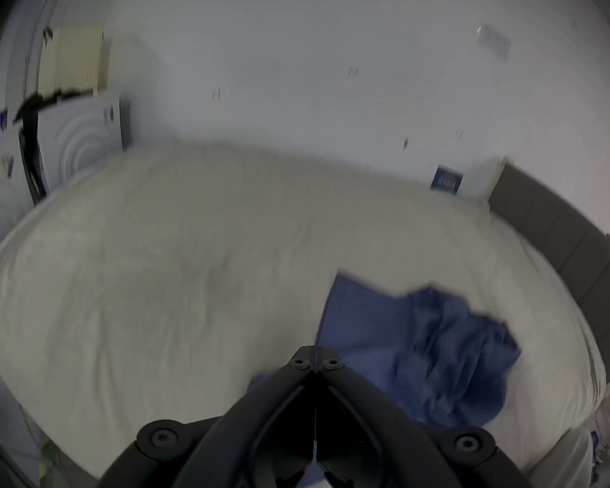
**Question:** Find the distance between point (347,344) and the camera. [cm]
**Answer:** About 28.6 cm.

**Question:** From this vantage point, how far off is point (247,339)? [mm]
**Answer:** 269 mm.

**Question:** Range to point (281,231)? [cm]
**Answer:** I'd say 46.6 cm.

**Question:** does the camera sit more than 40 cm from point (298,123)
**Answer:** Yes.

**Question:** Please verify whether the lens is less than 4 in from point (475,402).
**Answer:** No.

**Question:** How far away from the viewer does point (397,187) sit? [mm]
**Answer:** Maybe 855 mm.

